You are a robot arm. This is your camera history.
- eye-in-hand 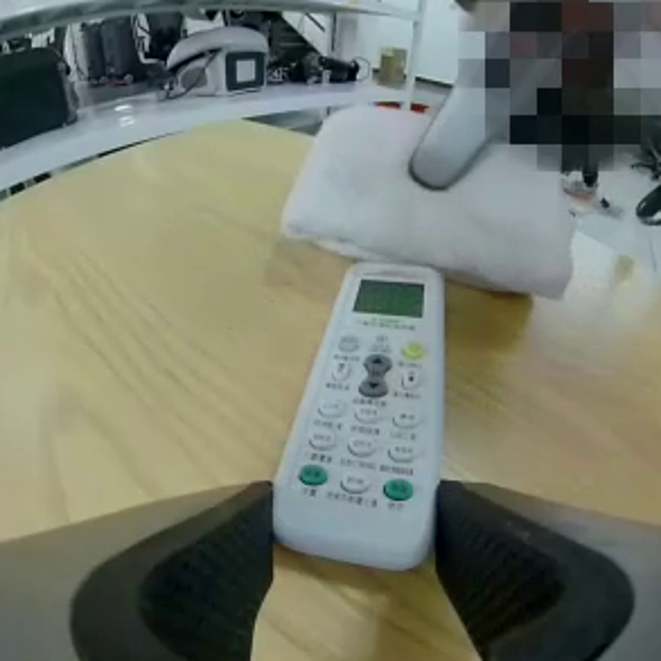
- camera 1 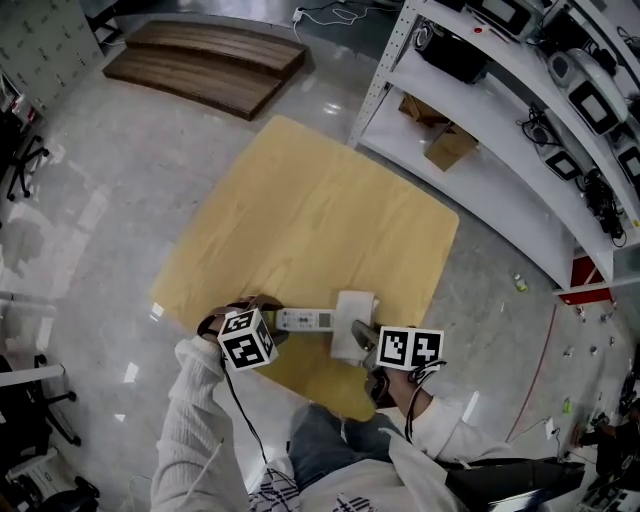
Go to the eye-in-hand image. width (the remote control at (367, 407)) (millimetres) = 46
